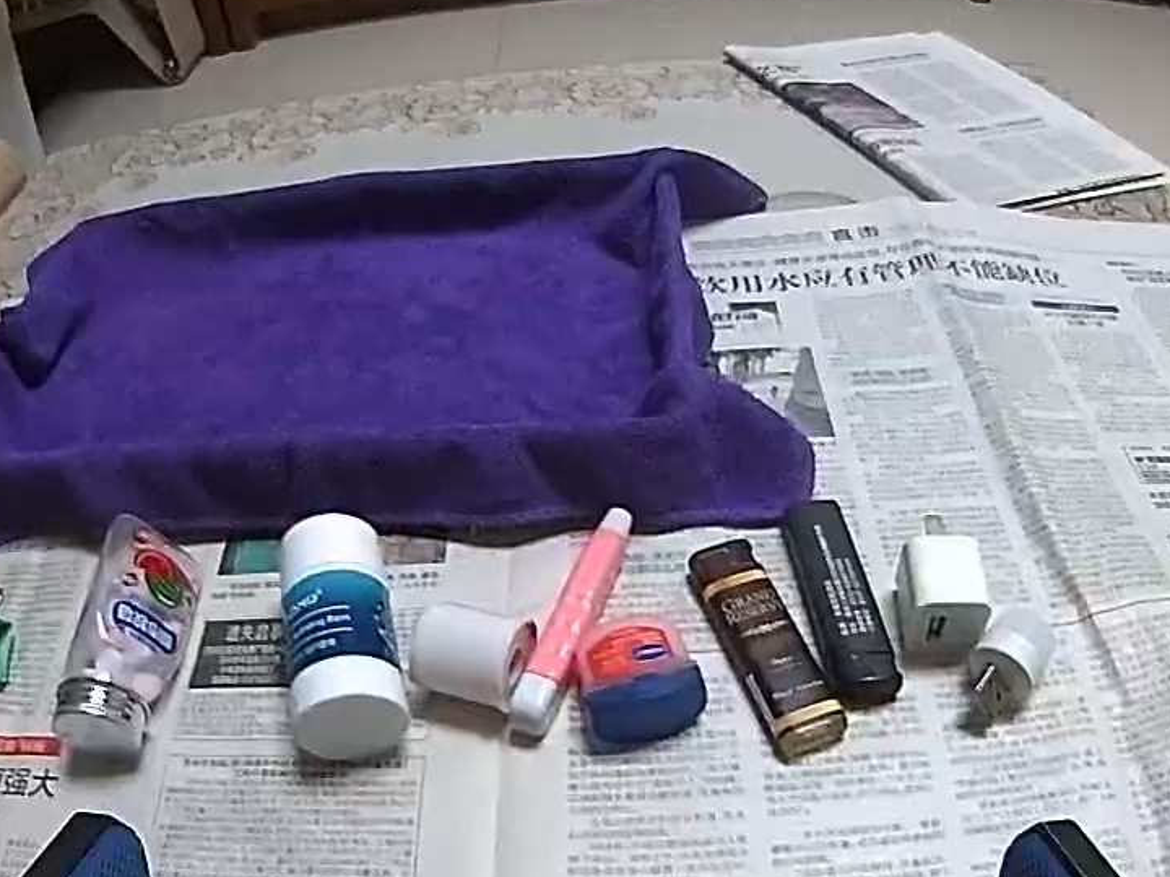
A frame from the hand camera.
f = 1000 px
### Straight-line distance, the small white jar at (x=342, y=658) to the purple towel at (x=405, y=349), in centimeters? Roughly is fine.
19 centimeters

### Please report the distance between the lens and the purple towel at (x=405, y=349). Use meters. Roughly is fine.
0.42 meters

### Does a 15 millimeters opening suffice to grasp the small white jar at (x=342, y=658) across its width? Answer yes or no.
no

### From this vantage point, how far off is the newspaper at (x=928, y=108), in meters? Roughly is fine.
0.57 meters

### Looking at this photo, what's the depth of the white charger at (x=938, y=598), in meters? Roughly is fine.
0.29 meters

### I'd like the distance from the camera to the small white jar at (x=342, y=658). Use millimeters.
280 millimeters

